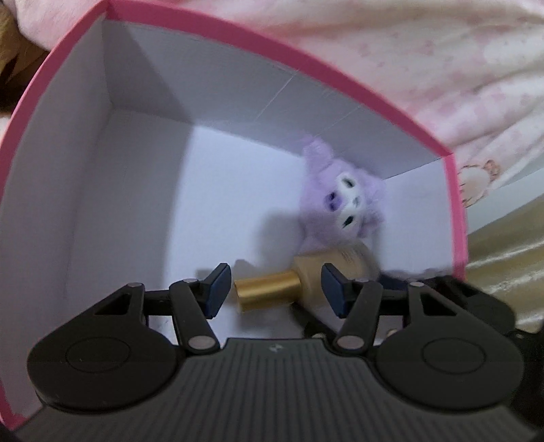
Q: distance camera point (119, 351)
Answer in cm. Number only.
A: 5.2
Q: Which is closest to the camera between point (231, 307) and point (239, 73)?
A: point (239, 73)
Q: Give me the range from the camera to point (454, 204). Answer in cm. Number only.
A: 18.3
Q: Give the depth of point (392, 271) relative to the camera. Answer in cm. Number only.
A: 23.1
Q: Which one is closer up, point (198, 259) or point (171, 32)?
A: point (171, 32)
